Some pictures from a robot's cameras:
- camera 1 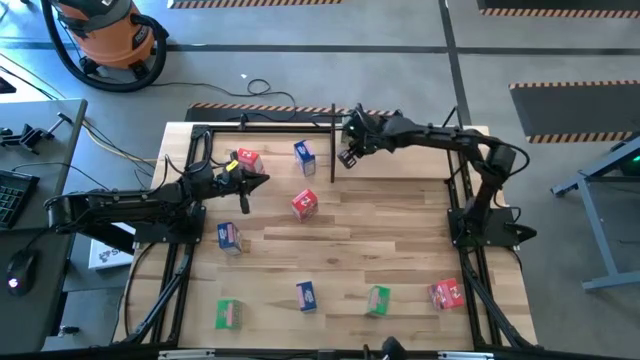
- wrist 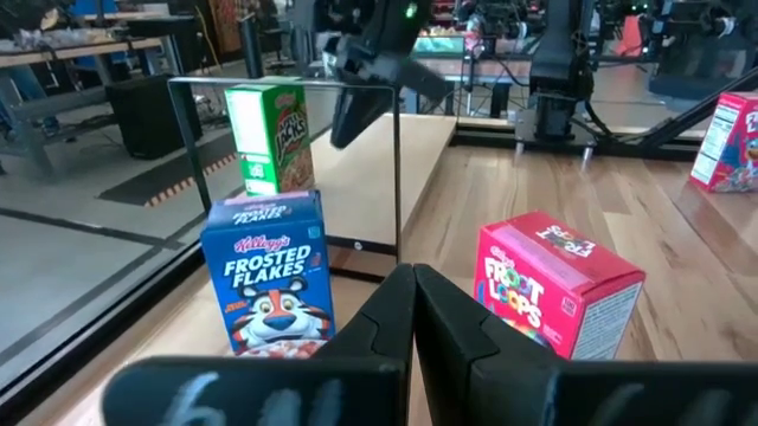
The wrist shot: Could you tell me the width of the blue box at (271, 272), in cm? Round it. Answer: Best guess: 7 cm.
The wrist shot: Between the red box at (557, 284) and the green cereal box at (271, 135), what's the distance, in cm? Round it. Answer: Approximately 29 cm.
